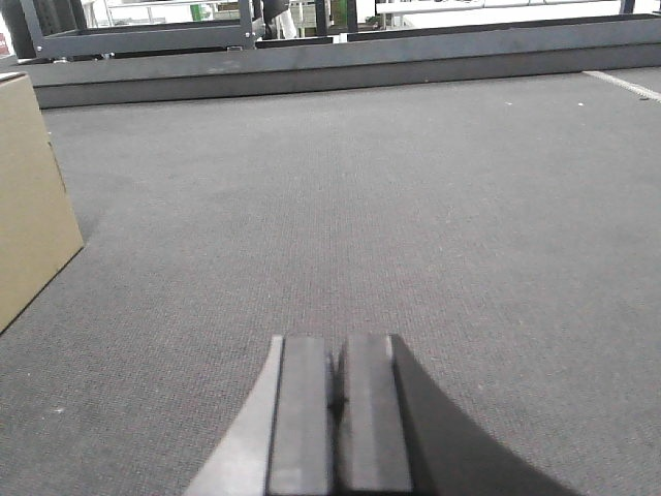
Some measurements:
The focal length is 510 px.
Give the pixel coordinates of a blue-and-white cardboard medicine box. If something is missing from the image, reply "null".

null

Give the pixel coordinates of the box. If something is missing from the image, reply "null".

[28, 197]

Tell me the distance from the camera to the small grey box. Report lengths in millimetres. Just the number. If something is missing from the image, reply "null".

null

